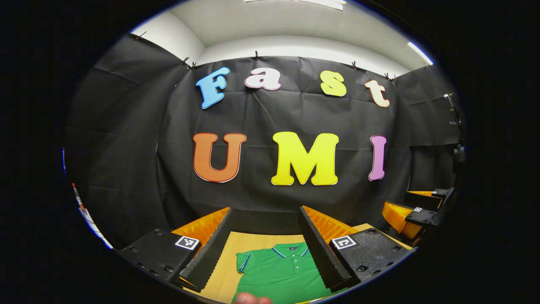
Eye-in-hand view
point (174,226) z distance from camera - 28.3 cm
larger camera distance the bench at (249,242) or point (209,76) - point (209,76)
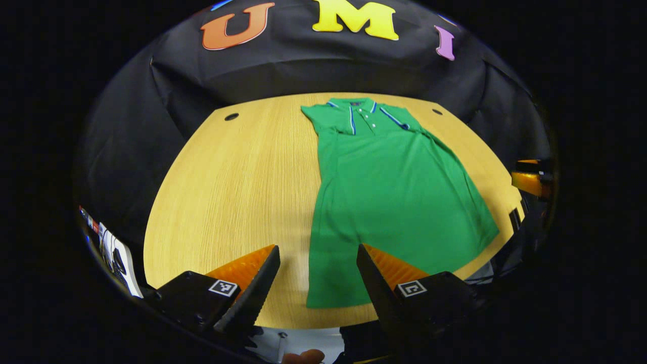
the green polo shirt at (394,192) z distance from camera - 12.7 cm
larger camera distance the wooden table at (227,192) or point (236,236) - the wooden table at (227,192)
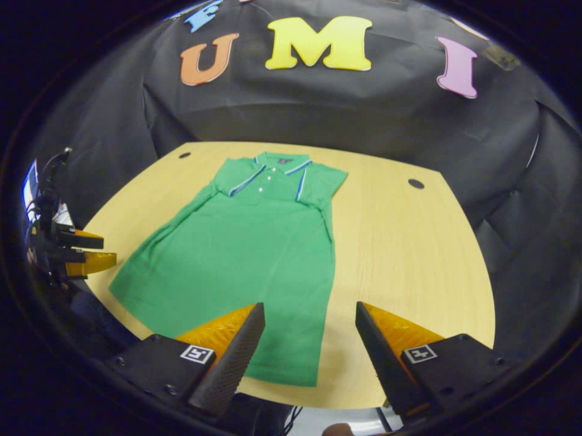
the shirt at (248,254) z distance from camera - 31.6 cm
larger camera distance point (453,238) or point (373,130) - point (373,130)
